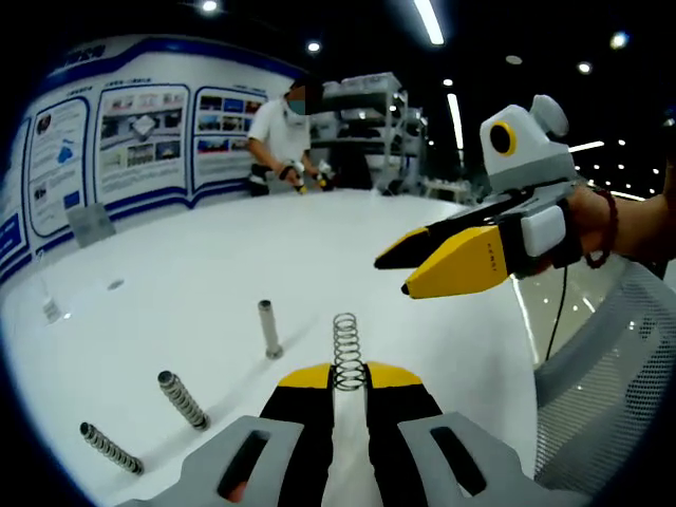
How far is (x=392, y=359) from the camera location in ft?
0.631

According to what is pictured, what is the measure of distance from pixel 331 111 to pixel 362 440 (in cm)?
325.3

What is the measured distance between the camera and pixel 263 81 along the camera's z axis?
6.425ft

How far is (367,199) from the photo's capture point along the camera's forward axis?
1.211 m

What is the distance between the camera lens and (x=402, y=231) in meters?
0.607

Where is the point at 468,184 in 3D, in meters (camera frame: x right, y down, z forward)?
(3.153, -1.867, 4.755)

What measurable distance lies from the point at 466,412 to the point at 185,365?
25.2 cm

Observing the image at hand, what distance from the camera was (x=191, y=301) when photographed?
25.2 centimetres

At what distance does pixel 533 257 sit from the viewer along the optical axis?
82mm

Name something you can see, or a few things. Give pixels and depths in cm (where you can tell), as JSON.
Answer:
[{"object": "bare metal pin", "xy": [271, 329], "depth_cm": 17.7}, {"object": "spring", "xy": [349, 353]}, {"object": "mesh chair", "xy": [601, 401]}]

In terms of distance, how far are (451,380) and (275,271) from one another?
29.2 cm

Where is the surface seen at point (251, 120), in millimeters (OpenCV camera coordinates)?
(-1041, -1585, 2067)

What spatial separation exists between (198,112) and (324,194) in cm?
165.8

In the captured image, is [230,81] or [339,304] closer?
[339,304]

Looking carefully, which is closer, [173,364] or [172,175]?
[173,364]

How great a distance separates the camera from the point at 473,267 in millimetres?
86

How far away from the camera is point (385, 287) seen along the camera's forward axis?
31.9cm

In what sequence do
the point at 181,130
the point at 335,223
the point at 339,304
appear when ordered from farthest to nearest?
the point at 181,130 > the point at 335,223 > the point at 339,304
